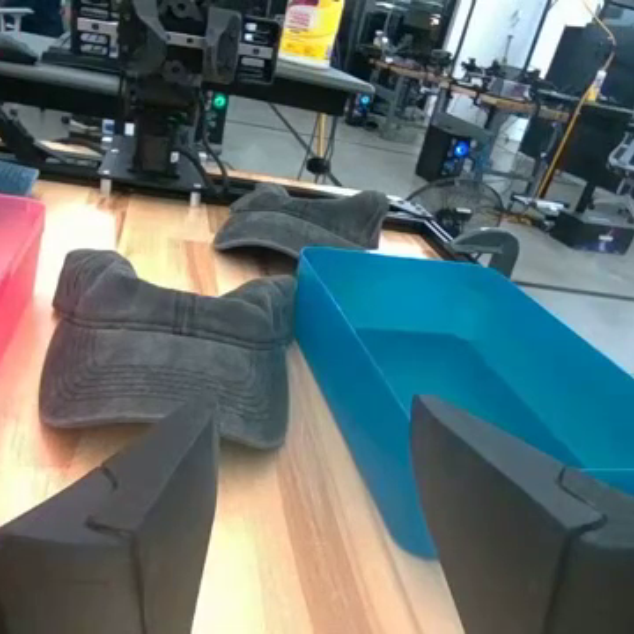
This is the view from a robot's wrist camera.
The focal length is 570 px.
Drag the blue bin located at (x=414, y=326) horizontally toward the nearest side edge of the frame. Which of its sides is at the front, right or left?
right
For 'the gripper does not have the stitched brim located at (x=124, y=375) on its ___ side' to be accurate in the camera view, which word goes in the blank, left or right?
right
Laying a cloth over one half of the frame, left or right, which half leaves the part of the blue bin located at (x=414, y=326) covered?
right
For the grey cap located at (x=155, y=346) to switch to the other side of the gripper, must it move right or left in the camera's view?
right
